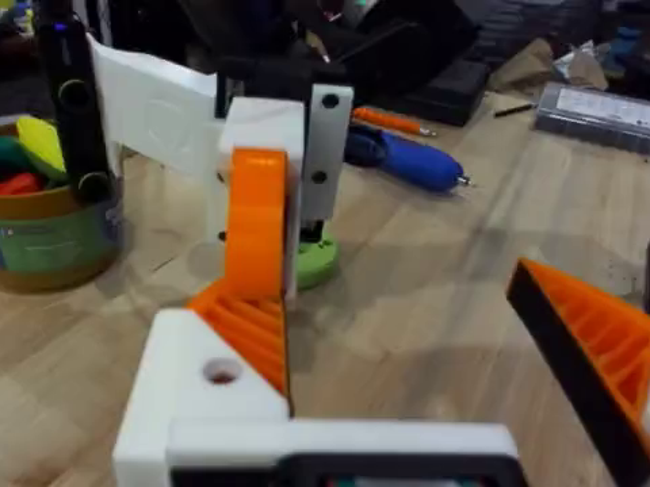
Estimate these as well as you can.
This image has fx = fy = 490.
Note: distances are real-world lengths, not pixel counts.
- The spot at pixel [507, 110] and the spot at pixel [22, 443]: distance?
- The 3D distance between the spot at pixel [507, 110] and the spot at pixel [22, 443] comes to 82.1 cm.
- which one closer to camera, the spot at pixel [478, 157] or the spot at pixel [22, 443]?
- The nearer to the camera, of the spot at pixel [478, 157] and the spot at pixel [22, 443], is the spot at pixel [22, 443].
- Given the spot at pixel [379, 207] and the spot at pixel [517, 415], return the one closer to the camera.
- In this photo, of the spot at pixel [379, 207] and the spot at pixel [517, 415], the one closer to the camera is the spot at pixel [517, 415].
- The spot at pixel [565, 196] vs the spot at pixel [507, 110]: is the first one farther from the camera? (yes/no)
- no
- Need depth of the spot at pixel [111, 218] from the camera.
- In camera coordinates, the spot at pixel [111, 218] has a depth of 39.7 cm.
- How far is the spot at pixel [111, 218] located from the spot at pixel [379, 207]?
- The distance of the spot at pixel [111, 218] from the spot at pixel [379, 207] is about 29.1 cm.
